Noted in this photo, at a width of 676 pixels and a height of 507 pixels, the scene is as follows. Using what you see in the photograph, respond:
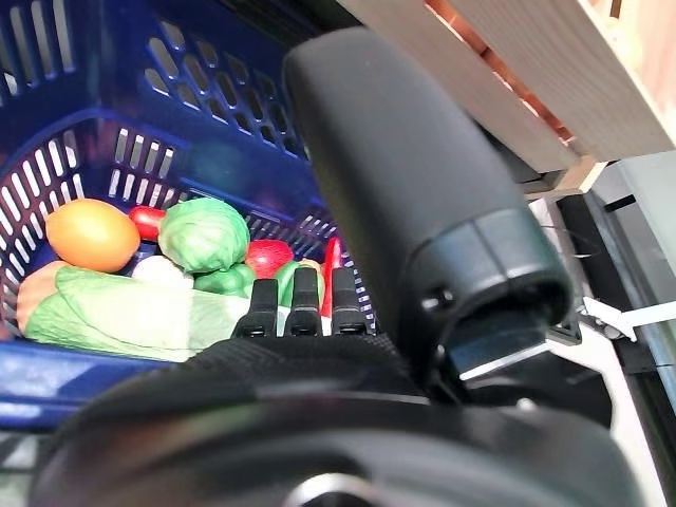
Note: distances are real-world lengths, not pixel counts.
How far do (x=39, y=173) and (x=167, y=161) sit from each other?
0.374ft

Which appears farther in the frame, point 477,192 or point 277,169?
point 277,169

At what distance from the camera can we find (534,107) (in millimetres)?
310

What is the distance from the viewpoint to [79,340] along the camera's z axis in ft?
0.88

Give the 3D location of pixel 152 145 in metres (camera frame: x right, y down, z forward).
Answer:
(-0.196, -0.110, 0.348)

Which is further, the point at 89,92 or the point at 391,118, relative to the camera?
the point at 89,92

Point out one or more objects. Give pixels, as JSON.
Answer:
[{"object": "orange fruit", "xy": [94, 233]}]

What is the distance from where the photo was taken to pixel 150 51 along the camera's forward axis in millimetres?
275

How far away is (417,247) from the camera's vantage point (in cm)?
5.4

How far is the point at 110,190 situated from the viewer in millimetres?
373

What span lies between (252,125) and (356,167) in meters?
0.32

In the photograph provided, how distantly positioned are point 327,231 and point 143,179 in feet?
0.78

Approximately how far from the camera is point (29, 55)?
21.6cm

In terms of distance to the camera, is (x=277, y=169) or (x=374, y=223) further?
(x=277, y=169)

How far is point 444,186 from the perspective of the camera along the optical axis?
0.183 ft

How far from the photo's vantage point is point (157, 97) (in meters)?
0.31

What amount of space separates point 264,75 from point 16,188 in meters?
0.23

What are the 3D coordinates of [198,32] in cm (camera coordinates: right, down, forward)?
(-11.4, -17.9, 26.9)
